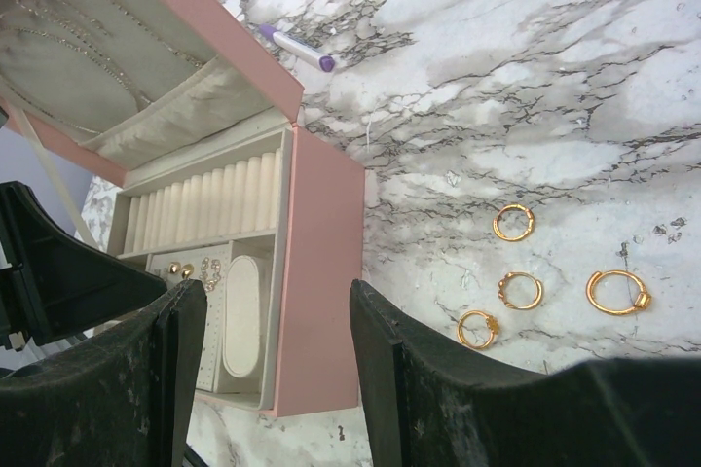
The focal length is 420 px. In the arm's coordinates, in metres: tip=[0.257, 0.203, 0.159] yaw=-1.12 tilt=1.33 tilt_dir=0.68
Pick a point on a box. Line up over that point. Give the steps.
Box: pixel (328, 282)
Spot straight below the gripper: (447, 333)
Gap right in the picture ~ -0.055 m
Gap up in the picture ~ 0.033 m
Picture right, in the arm's axes = (cos(yaw), sin(yaw)) = (cos(-1.12), sin(-1.12)) = (0.436, -0.900)
Picture up, in the arm's axes = (-sin(yaw), cos(yaw)) = (0.900, 0.436)
Move = gap right * picture right + gap up * picture up = -0.055 * (0.436, -0.900) + 0.033 * (0.900, 0.436) = (0.006, 0.064) m
Goal = tip + move = (0.257, 0.203) + (0.006, 0.064) = (0.263, 0.267) m
Distance to move = sqrt(0.006**2 + 0.064**2) = 0.064 m
Lined up before the move (within 0.02 m)? 0.064 >= 0.02, so no
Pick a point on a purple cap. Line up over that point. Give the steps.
Purple cap: pixel (269, 32)
Spot straight below the gripper: (447, 333)
Gap right in the picture ~ -0.136 m
Gap up in the picture ~ 0.319 m
Picture right, in the arm's axes = (cos(yaw), sin(yaw)) = (cos(-1.12), sin(-1.12)) = (0.436, -0.900)
Picture up, in the arm's axes = (-sin(yaw), cos(yaw)) = (0.900, 0.436)
Move = gap right * picture right + gap up * picture up = -0.136 * (0.436, -0.900) + 0.319 * (0.900, 0.436) = (0.228, 0.261) m
Goal = tip + move = (0.257, 0.203) + (0.228, 0.261) = (0.485, 0.464) m
Distance to move = sqrt(0.228**2 + 0.261**2) = 0.347 m
Lined up before the move (within 0.02 m)? 0.347 >= 0.02, so no
